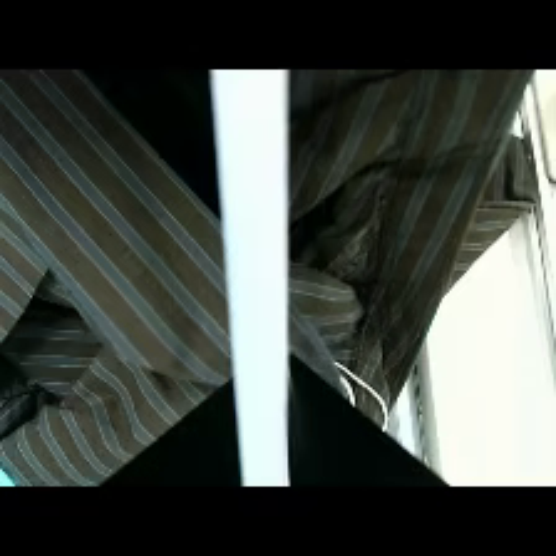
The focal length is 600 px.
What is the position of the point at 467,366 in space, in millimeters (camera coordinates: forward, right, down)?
(330, 115, 43)

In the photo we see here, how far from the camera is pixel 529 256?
13.52 inches

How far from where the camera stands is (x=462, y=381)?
32.9 centimetres

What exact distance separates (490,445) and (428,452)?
0.122ft

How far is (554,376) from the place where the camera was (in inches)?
13.34

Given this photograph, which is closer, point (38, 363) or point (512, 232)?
point (38, 363)

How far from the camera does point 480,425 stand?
1.077 feet

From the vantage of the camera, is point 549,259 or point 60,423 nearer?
point 60,423

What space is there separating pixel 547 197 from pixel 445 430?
0.144 metres

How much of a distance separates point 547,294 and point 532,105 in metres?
0.108

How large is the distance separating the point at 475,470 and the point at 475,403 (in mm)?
36

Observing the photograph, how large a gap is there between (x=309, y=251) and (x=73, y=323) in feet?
0.356

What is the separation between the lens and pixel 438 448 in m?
0.322

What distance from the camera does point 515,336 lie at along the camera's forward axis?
33.8cm

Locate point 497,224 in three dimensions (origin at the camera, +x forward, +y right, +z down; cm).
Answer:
(32.5, 13.0, -3.4)

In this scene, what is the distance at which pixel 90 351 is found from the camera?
9.65 inches

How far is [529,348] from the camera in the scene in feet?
1.113

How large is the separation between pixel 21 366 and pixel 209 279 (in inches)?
3.99

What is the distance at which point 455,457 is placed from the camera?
12.72 inches

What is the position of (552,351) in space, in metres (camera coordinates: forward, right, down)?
(0.340, 0.167, 0.036)
